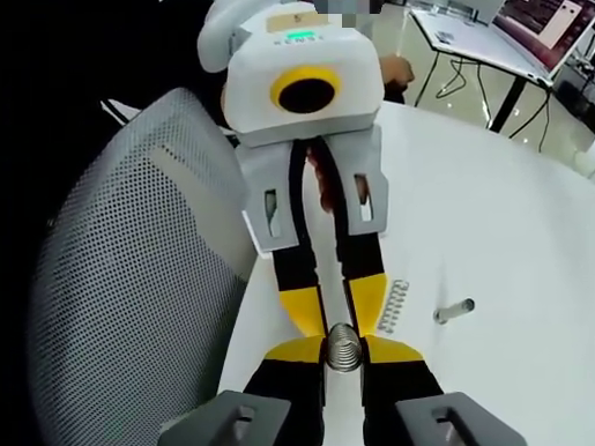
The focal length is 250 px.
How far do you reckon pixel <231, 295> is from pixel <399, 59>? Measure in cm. around 58.6 cm
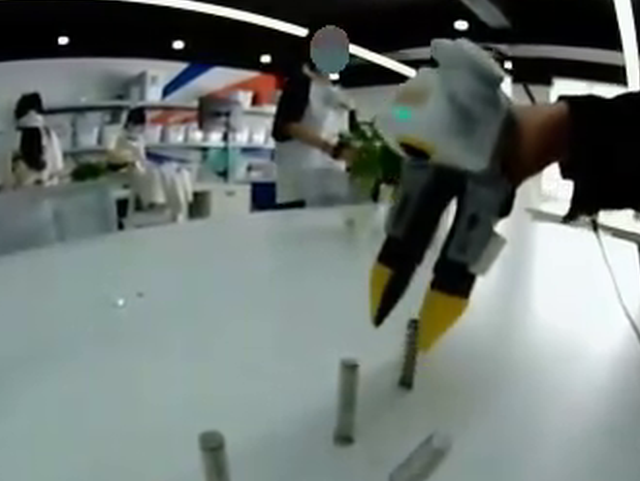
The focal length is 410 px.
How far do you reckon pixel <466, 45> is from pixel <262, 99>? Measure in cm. around 529.2 cm
